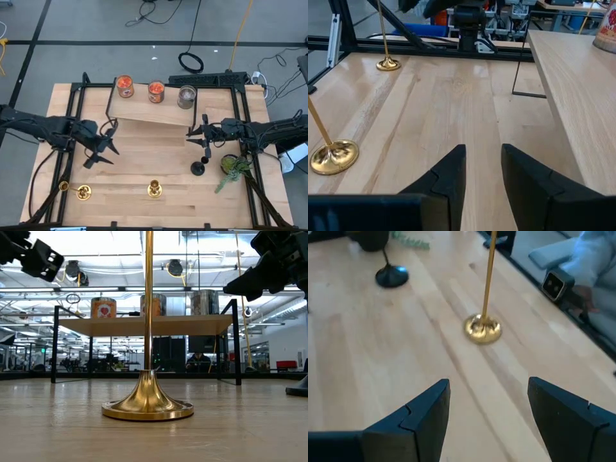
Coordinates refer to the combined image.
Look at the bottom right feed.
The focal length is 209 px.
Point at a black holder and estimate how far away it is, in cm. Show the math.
Position in the image: (392, 275)
Edge pixels: (377, 283), (393, 265)
Size in pixels = √((393 - 377)² + (283 - 265)²) = 24 px
Actual size ≈ 5.1 cm
Depth = focal length · actual size / size in pixels = 209 · 5.1 / 24 = 44.4 cm
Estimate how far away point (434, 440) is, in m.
0.08
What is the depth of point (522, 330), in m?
0.37
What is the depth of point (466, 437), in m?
0.26
